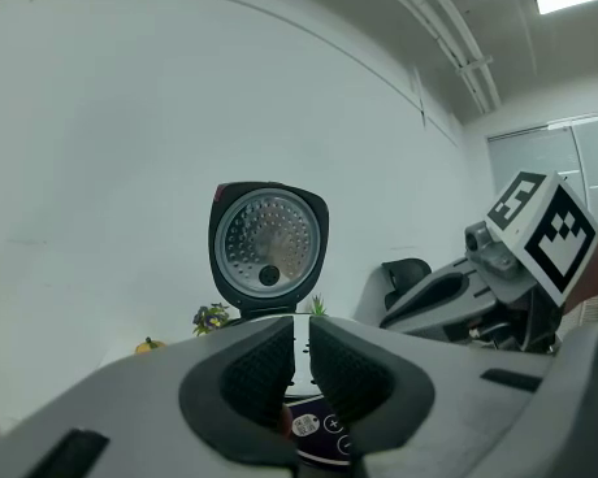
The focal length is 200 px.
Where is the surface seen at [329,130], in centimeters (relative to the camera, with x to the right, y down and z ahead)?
(13.5, -47.9, 78.4)

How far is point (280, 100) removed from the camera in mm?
659

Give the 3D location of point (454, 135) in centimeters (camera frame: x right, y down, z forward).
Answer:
(179.3, -115.7, 171.5)

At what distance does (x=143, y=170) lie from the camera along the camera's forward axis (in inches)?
17.93

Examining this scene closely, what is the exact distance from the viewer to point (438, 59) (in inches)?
49.92

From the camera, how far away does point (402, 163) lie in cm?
108.0

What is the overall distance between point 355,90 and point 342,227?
0.773 meters

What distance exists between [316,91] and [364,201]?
1.852 ft

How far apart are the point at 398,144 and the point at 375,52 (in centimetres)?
74.7

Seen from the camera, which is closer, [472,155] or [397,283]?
[397,283]

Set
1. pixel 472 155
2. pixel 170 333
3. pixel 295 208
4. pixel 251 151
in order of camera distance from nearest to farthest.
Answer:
pixel 295 208 < pixel 170 333 < pixel 251 151 < pixel 472 155

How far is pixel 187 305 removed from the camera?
0.532m

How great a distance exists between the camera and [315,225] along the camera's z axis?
438 millimetres

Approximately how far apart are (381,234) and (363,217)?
162mm

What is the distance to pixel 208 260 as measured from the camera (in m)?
0.562

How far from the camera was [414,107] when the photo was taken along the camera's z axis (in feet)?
3.983

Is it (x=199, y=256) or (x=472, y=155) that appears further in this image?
(x=472, y=155)

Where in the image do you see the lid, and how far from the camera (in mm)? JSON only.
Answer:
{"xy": [268, 243], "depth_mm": 407}
